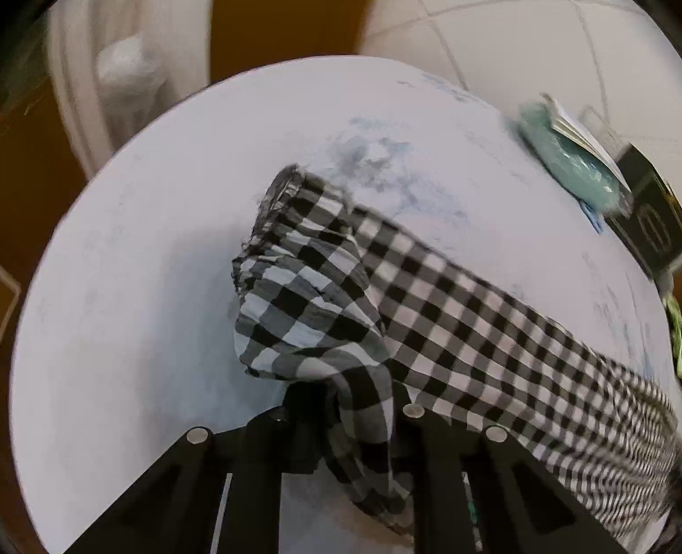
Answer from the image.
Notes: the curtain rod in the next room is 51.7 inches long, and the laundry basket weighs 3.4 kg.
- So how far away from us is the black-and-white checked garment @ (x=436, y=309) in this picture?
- 6.8 inches
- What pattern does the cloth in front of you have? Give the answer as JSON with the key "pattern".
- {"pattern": "checked"}
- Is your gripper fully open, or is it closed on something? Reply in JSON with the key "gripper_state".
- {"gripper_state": "closed on something"}
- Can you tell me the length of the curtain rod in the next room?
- The curtain rod is 51.7 inches long.
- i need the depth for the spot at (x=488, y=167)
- 11.7 inches
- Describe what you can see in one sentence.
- A black gripper is pinching a piece of checked black-and-white fabric over a round white table, with a few other items near the table's right edge.
